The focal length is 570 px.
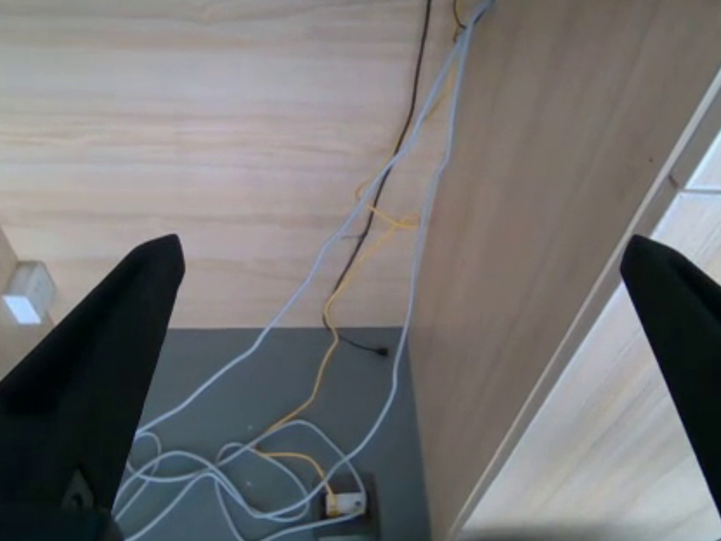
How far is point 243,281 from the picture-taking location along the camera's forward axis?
1.076 m

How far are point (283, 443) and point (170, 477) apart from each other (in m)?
0.194

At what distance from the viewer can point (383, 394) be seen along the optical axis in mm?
1091

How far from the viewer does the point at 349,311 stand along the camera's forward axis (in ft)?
3.741

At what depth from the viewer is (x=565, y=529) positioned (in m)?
0.769

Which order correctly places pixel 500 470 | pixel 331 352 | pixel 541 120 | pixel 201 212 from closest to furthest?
1. pixel 541 120
2. pixel 500 470
3. pixel 201 212
4. pixel 331 352

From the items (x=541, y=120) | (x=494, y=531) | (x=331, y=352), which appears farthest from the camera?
(x=331, y=352)

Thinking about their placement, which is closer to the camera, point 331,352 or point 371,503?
point 371,503

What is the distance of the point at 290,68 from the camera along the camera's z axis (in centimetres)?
77.8

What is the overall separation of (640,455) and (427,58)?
1.753ft

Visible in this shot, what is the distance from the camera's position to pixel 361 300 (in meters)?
1.118

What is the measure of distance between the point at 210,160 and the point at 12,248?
0.390 metres

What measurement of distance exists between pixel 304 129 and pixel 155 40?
8.81 inches

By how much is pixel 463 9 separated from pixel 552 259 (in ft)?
1.181

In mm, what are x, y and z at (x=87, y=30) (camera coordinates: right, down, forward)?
(-340, -299, 735)

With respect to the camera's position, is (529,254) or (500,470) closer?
(529,254)

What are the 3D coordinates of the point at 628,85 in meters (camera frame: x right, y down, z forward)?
(0.185, -0.127, 0.401)

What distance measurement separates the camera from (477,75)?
2.372 feet

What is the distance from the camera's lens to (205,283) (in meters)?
1.077

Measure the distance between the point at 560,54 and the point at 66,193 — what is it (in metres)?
0.757

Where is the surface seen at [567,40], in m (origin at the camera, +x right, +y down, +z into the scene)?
(0.176, -0.195, 0.496)

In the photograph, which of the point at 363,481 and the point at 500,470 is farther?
the point at 363,481

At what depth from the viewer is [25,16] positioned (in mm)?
720
